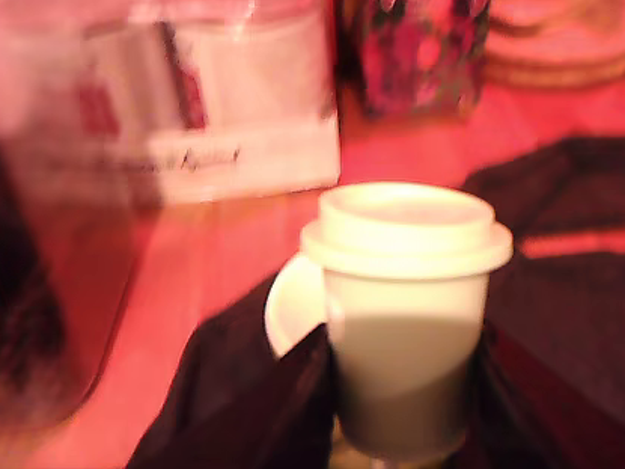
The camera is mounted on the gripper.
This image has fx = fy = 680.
Prompt: Which would the camera see as farther away: the cream capsule located at x=401, y=306 or point x=176, y=374?
[A] the cream capsule located at x=401, y=306
[B] point x=176, y=374
Response: B

Prompt: Which would the camera see as farther away: point x=140, y=33 or point x=57, y=341?
[A] point x=140, y=33
[B] point x=57, y=341
Response: A

Prompt: Which would the camera see as farther away: point x=536, y=18 or point x=252, y=334?
[A] point x=536, y=18
[B] point x=252, y=334
Response: A

Prompt: How far is point x=279, y=186 from me, looking through this camera?
[A] 27 cm
[B] 78 cm
[C] 16 cm
[D] 46 cm
Response: D

Prompt: Depth of point x=161, y=282 from the viewer?
[A] 74 cm
[B] 22 cm
[C] 40 cm
[D] 12 cm
Response: C

Prompt: Estimate, in the real 3D scene, the distance from point x=252, y=334 to the cream capsule located at x=401, y=306.
[A] 24 cm
[B] 229 cm
[C] 108 cm
[D] 51 cm
Response: A

